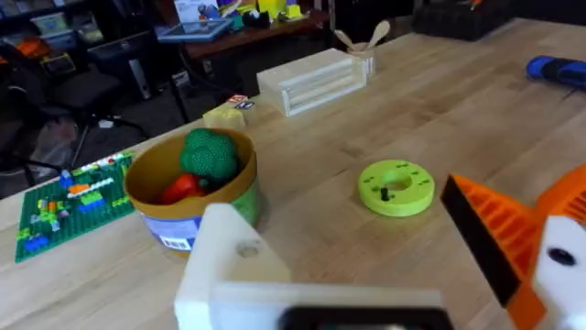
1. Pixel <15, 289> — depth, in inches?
15.2 in
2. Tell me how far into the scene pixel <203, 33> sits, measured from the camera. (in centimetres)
153.3 cm
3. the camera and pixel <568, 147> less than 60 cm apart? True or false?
true
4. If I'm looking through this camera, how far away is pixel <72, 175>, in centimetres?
54.8 cm
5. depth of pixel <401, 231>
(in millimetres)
373 mm
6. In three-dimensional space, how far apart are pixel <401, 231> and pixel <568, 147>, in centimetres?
27.9 cm
